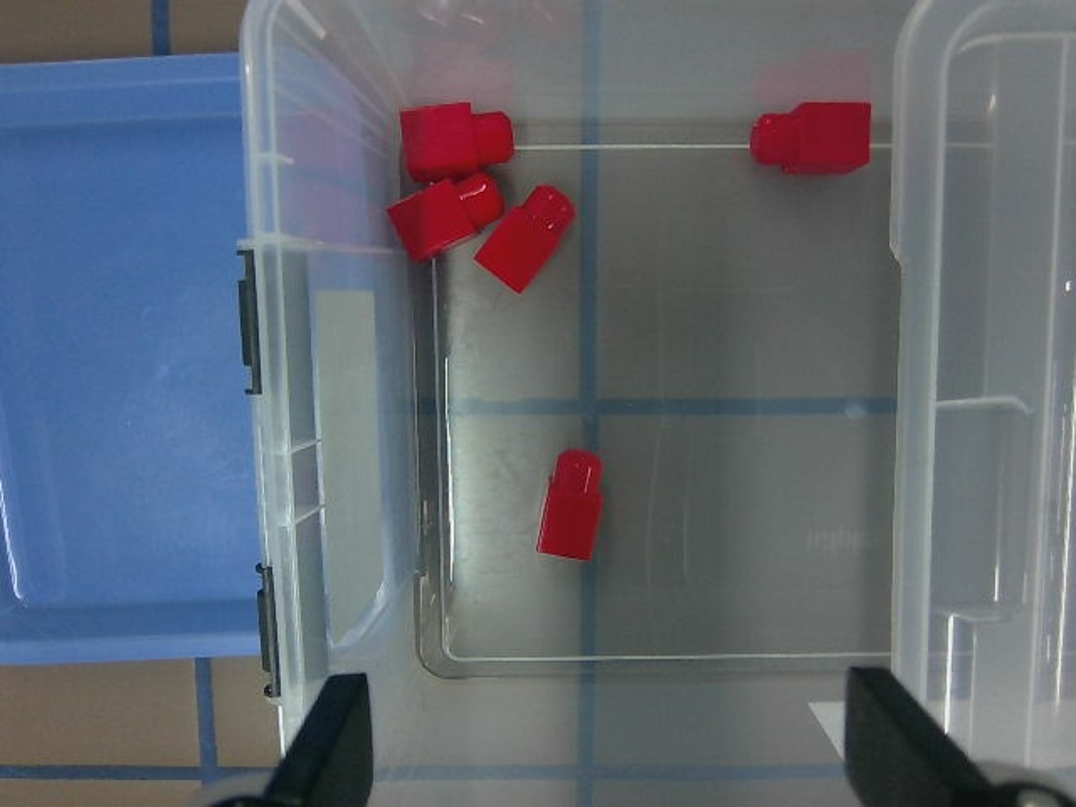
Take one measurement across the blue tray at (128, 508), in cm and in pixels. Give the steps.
True span ~ 33.8 cm
Opposite edges: (129, 59), (129, 658)
Span in the image = 658 - 59 = 599 px
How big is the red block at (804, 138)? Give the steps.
True span ~ 5.9 cm
Opposite edges: (752, 138), (868, 138)
Span in the image = 868 - 752 = 116 px
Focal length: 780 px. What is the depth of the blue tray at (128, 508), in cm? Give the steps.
Distance from the camera = focal length * true span / span in the image = 780 * 33.8 / 599 = 44.0 cm
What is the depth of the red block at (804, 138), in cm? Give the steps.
Distance from the camera = focal length * true span / span in the image = 780 * 5.9 / 116 = 39.7 cm
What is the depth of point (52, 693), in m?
0.483
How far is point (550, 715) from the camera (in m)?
0.486
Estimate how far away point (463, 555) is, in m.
0.470
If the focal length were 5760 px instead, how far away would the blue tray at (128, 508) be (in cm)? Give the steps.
Distance from the camera = focal length * true span / span in the image = 5760 * 33.8 / 599 = 325.0 cm
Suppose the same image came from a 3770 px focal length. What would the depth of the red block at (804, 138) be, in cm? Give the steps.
Distance from the camera = focal length * true span / span in the image = 3770 * 5.9 / 116 = 191.8 cm
